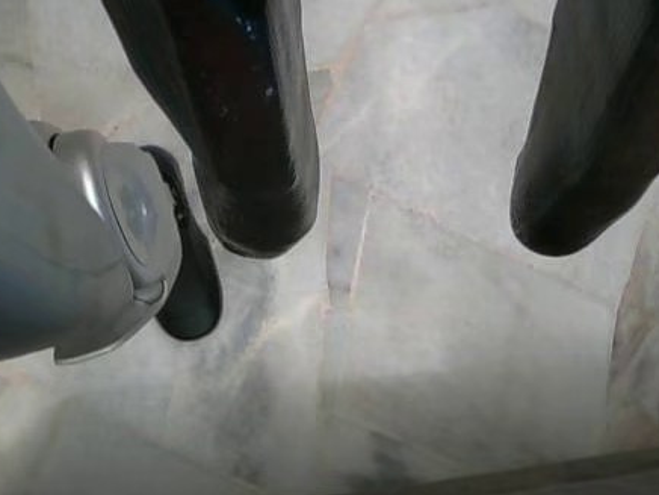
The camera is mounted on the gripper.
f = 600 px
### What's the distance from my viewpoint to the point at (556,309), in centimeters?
66.9

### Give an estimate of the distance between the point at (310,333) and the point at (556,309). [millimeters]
283

